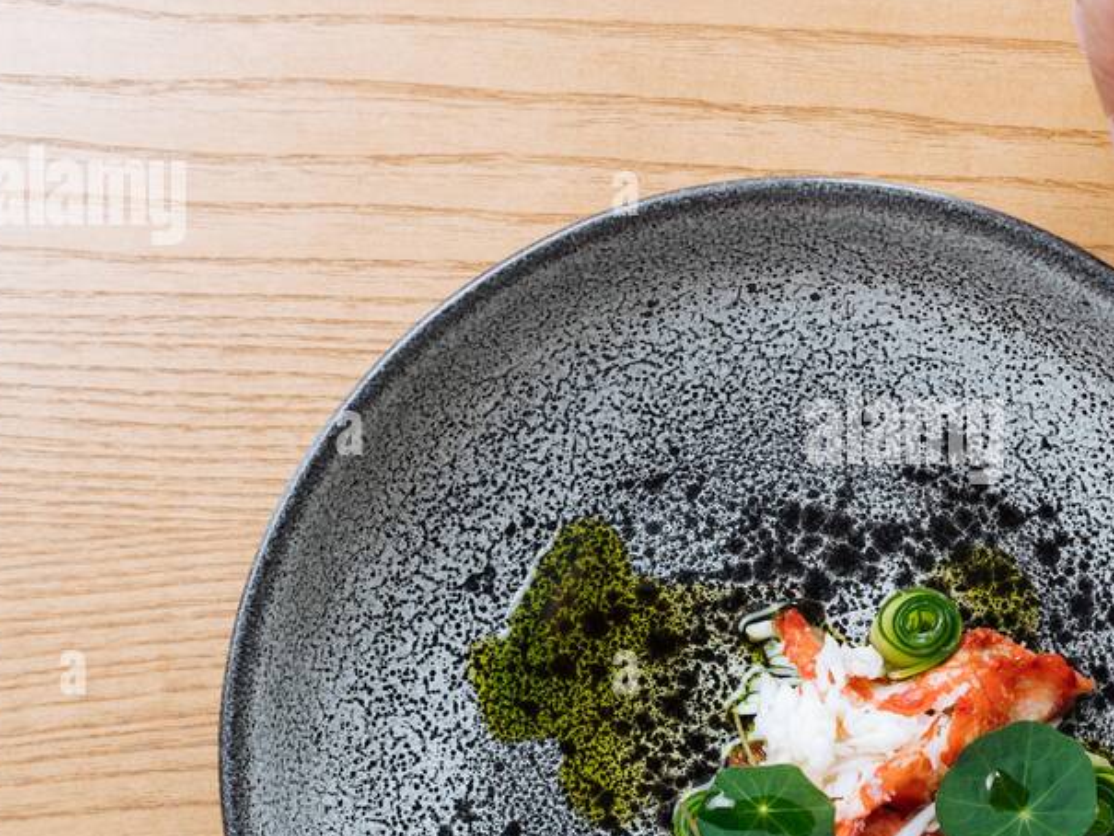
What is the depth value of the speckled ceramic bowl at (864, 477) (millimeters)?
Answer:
About 527 mm
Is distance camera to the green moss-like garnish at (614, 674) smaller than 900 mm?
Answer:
Yes
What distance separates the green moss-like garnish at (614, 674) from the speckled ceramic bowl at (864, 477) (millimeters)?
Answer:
About 72 mm
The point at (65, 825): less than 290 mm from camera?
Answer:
No
